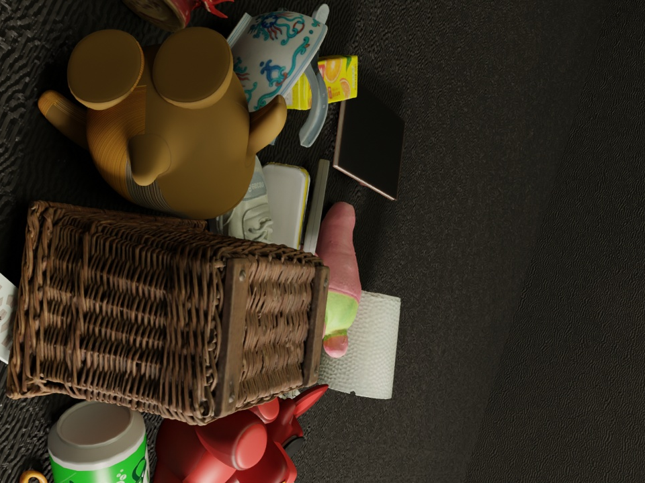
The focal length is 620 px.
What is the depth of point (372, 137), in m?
0.966
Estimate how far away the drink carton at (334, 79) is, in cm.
80.5
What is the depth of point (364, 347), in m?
0.948
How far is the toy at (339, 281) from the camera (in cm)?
90.5
